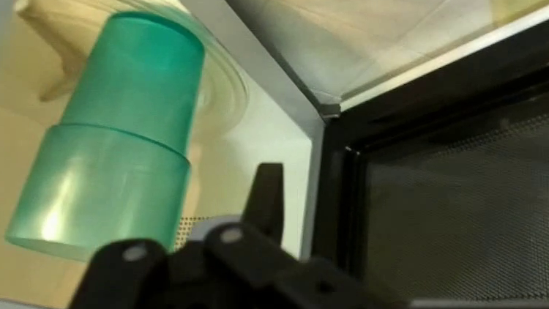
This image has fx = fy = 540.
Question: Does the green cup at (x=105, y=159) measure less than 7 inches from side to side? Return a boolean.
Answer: True

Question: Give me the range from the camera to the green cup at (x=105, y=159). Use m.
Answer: The camera is 0.280 metres from the green cup at (x=105, y=159).

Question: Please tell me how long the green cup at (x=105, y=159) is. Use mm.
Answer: 145 millimetres end to end.

